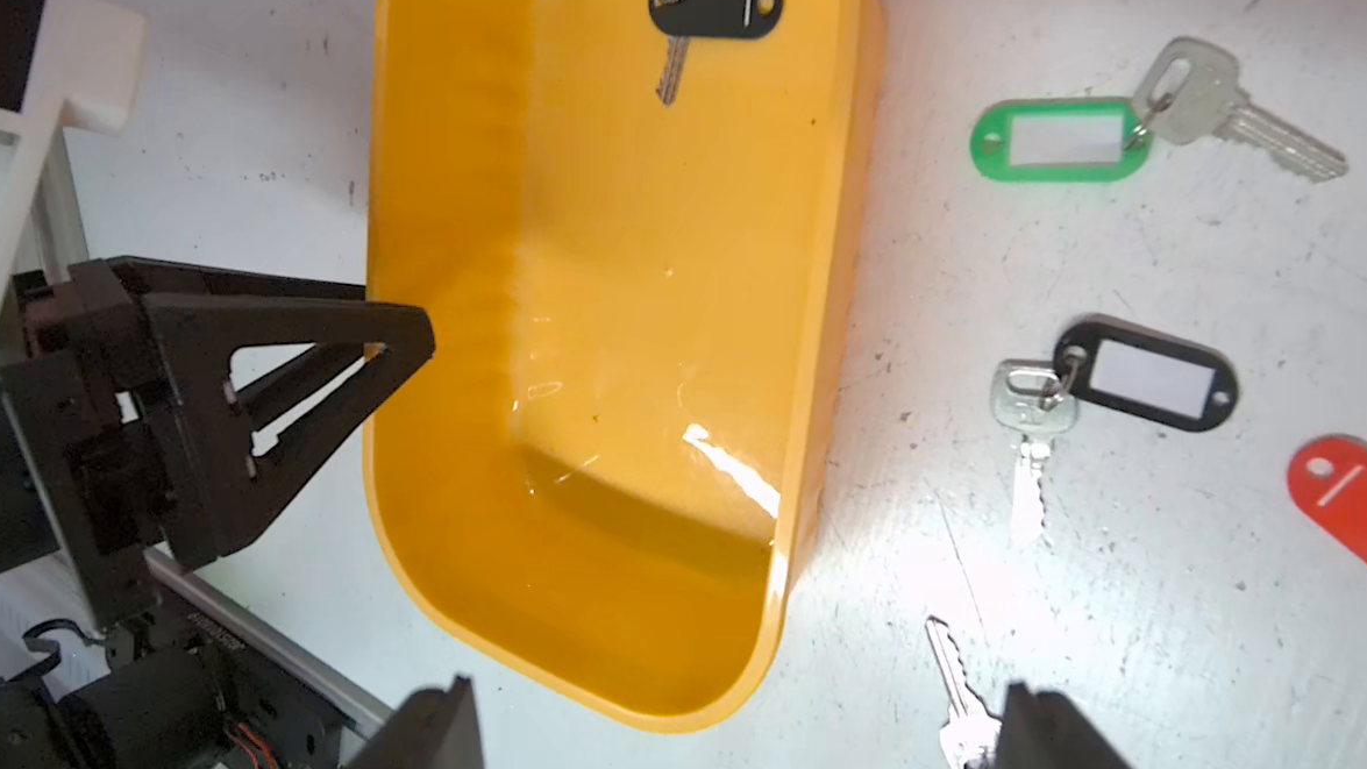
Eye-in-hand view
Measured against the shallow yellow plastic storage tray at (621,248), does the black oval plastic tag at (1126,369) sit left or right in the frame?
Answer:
Right
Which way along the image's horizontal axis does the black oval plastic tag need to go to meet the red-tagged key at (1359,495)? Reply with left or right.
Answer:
Right
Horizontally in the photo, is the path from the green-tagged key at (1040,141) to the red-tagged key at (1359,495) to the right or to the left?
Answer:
Right
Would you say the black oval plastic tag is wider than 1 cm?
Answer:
Yes
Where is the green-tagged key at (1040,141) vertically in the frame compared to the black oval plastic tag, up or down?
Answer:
Up
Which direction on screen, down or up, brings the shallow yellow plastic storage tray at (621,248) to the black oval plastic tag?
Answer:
Down
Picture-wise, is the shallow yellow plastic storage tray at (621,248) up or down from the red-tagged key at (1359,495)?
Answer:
Up
